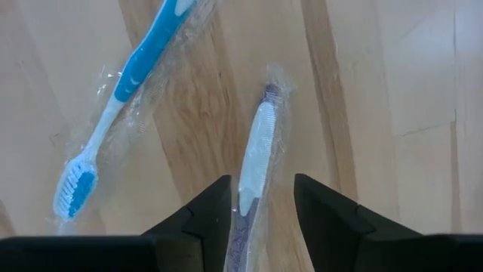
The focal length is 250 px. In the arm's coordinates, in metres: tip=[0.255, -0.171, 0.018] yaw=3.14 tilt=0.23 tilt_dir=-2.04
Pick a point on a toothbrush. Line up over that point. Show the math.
Toothbrush: pixel (255, 166)
Spot straight below the gripper: (257, 168)
Error right in the picture: about -0.001 m
Error up in the picture: about 0.001 m
Picture right, in the arm's axes = (cos(yaw), sin(yaw)) = (cos(3.14), sin(3.14)) = (-1.000, 0.002)
Picture up, in the arm's axes = (-sin(yaw), cos(yaw)) = (-0.002, -1.000)
Move = error right * picture right + error up * picture up = -0.001 * (-1.000, 0.002) + 0.001 * (-0.002, -1.000) = (0.001, -0.001) m
Target = tip + move = (0.255, -0.171) + (0.001, -0.001) = (0.256, -0.172) m
Length of the move = sqrt(0.001^2 + (-0.001)^2) = 0.001 m
Already lined up (within 0.02 m)? 0.001 < 0.02, so yes
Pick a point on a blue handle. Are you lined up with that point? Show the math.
Blue handle: pixel (143, 59)
Spot straight below the gripper: (257, 168)
Error right in the picture: about -0.056 m
Error up in the picture: about 0.057 m
Picture right, in the arm's axes = (cos(yaw), sin(yaw)) = (cos(3.14), sin(3.14)) = (-1.000, 0.002)
Picture up, in the arm's axes = (-sin(yaw), cos(yaw)) = (-0.002, -1.000)
Move = error right * picture right + error up * picture up = -0.056 * (-1.000, 0.002) + 0.057 * (-0.002, -1.000) = (0.056, -0.057) m
Target = tip + move = (0.255, -0.171) + (0.056, -0.057) = (0.311, -0.228) m
Length of the move = sqrt(0.056^2 + (-0.057)^2) = 0.080 m
Lined up (within 0.02 m)? 0.080 >= 0.02, so no
